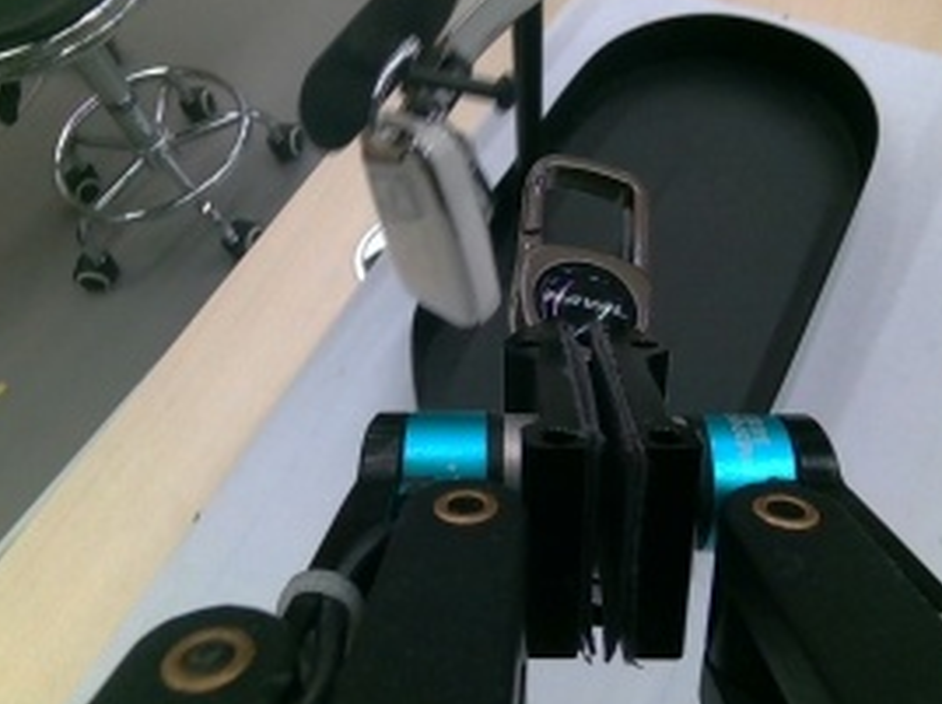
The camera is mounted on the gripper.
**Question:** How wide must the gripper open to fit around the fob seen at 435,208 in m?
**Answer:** Around 0.032 m

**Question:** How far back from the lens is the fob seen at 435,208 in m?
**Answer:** Around 0.205 m

